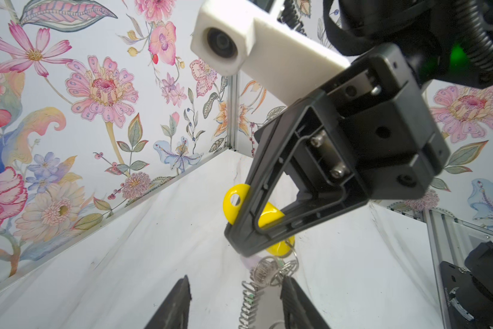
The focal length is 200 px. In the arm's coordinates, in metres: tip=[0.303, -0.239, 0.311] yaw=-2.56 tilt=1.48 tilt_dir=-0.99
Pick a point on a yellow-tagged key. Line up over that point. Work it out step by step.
Yellow-tagged key: at (234, 199)
Going straight down, the gripper lands: below the picture
Error right in the picture ≈ -0.001 m
Error up in the picture ≈ 0.038 m
Picture right, in the arm's axes = (cos(yaw), sin(yaw)) = (cos(-2.56), sin(-2.56)) = (-0.836, -0.549)
Picture up, in the arm's axes = (-sin(yaw), cos(yaw)) = (0.549, -0.836)
Move = error right × picture right + error up × picture up = -0.001 × (-0.836, -0.549) + 0.038 × (0.549, -0.836) = (0.022, -0.031) m
Target = tip + move = (0.303, -0.239) + (0.022, -0.031) = (0.325, -0.270) m
Distance to move = √(0.022² + (-0.031)²) = 0.038 m
Lined up to begin with (within 0.02 m)? 0.038 ≥ 0.02, so no
